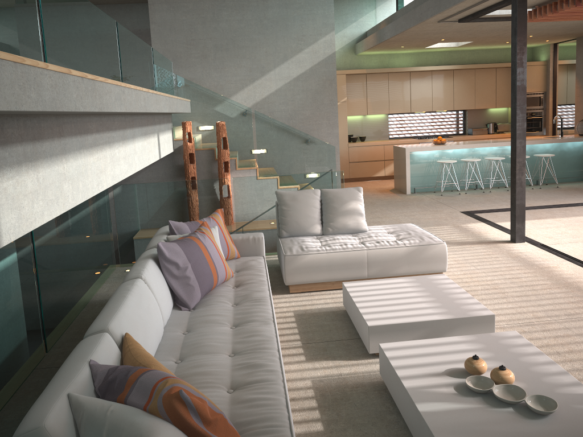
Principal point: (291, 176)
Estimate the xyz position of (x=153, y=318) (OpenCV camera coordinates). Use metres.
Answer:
(-0.80, 0.83, 2.91)

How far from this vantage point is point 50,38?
2677 millimetres

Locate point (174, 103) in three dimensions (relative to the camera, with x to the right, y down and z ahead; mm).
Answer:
(-1377, -853, 5923)

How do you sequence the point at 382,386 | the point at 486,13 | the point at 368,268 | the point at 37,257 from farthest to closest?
the point at 486,13 > the point at 368,268 > the point at 37,257 > the point at 382,386

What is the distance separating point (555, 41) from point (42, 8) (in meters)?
11.5

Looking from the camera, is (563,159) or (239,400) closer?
(239,400)

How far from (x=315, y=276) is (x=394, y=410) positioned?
1.93 meters

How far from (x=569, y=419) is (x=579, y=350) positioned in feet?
4.29

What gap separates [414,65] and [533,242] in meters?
7.00

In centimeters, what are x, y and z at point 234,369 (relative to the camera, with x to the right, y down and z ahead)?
(-30, 101, 263)

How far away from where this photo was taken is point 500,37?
996cm

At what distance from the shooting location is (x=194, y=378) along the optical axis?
2.56 metres

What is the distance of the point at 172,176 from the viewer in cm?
788

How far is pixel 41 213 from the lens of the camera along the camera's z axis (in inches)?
104

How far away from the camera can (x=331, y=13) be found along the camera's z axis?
9190 millimetres

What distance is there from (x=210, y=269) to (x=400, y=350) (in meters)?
1.47

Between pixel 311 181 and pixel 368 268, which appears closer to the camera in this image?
pixel 368 268

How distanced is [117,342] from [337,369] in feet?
5.15

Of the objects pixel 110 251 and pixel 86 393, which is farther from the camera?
pixel 110 251

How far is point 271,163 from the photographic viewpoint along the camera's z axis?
8.09m

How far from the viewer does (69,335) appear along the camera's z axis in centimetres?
411

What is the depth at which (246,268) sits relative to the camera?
14.2 ft

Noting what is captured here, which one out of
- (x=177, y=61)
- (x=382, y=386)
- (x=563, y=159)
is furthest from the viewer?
(x=563, y=159)
